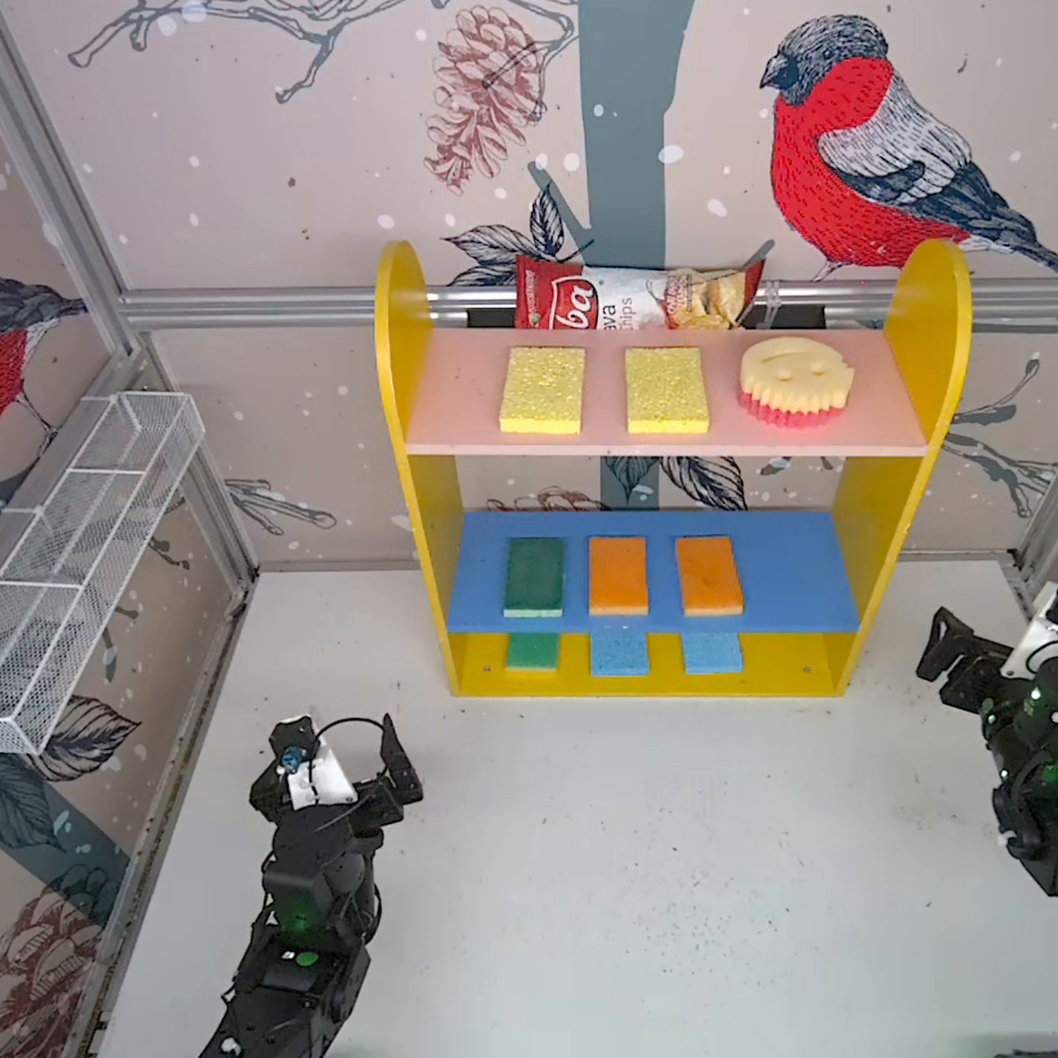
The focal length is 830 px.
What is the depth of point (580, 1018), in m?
0.823
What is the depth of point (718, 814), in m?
0.968
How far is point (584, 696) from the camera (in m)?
1.085
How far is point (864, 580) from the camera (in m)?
0.915
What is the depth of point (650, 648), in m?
1.104
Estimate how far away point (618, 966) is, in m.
0.861
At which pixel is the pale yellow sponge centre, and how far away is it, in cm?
(618, 564), 101.5 cm
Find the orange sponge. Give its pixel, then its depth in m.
(710, 581), 0.998 m
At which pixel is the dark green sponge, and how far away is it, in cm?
(533, 566), 100.5 cm
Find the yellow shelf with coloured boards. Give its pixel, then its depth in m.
(604, 549), 1.025 m
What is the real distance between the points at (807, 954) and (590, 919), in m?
0.231
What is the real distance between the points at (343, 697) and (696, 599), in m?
0.477
